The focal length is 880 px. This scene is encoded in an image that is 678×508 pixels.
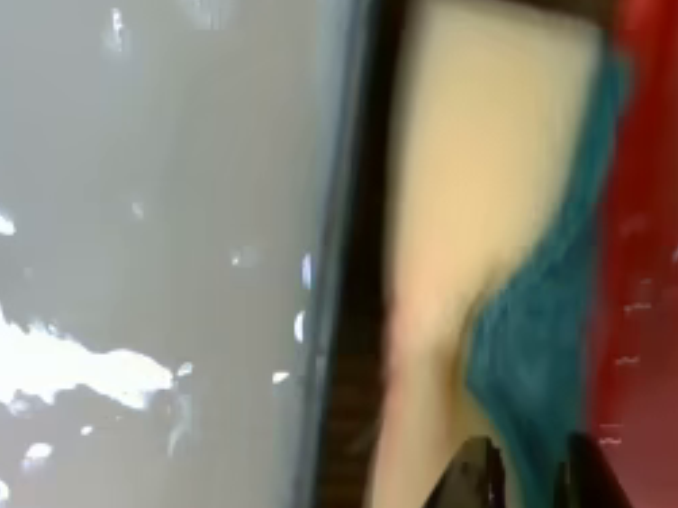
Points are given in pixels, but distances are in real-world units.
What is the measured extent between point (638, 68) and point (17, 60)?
0.11 m

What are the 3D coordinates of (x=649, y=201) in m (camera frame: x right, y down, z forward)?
(0.061, -0.010, 0.165)

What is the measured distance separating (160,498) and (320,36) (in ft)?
0.35

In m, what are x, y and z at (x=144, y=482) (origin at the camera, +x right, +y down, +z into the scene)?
(-0.039, 0.048, 0.203)

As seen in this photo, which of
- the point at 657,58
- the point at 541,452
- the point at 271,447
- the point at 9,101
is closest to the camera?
the point at 541,452

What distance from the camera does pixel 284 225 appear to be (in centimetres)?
17.7

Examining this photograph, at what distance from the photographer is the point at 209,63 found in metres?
0.17

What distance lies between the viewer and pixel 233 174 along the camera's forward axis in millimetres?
175

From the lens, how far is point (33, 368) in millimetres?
196

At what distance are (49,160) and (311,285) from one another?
5.4cm

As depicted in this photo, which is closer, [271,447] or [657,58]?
[657,58]

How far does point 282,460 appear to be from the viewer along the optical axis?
0.648 ft

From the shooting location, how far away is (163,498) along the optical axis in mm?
204

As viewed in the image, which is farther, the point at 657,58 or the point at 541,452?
the point at 657,58

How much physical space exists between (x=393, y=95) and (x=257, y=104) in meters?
0.03

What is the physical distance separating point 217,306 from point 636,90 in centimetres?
9.3

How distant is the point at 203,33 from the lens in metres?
0.17

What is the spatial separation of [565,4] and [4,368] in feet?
0.44

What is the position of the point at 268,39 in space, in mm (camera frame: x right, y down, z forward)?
(-12, -39, 164)

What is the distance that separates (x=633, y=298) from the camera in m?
0.17

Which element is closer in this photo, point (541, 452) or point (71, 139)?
point (541, 452)

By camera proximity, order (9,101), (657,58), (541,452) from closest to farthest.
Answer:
(541,452) < (657,58) < (9,101)

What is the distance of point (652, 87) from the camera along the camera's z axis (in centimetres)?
15.7
